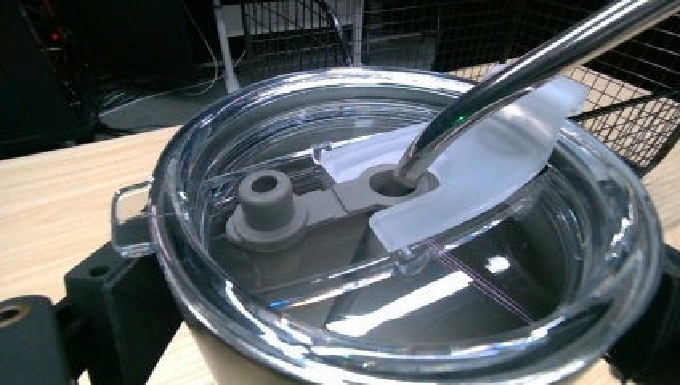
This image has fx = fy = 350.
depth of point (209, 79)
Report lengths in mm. around 1962 millimetres
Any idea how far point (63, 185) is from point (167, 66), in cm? around 156.5 centimetres
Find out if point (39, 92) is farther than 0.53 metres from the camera yes
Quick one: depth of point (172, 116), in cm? around 167.9 centimetres
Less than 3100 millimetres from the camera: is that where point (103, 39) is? yes
